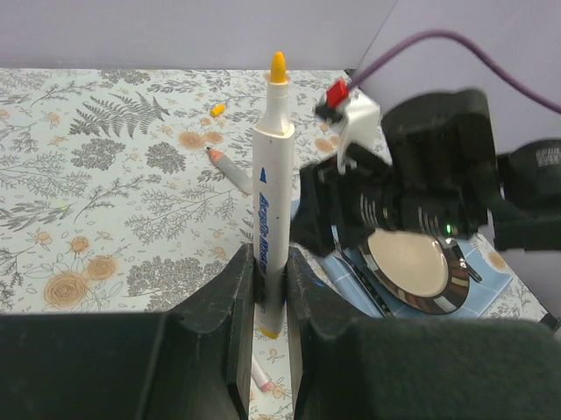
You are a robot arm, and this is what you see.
- Which is nearest the camera out of the whitish pen located at (274, 192) and the surface at (335, 90)?
- The whitish pen located at (274, 192).
- closer to camera: the surface at (505, 88) or the surface at (46, 174)?
- The surface at (46, 174).
- Please estimate how far the surface at (119, 157) lies from the whitish pen located at (274, 192). Give it in centimetres.
- 44.1 centimeters.
- What is the distance between the camera and the surface at (284, 210) in centimetres?
- 10.9 centimeters.
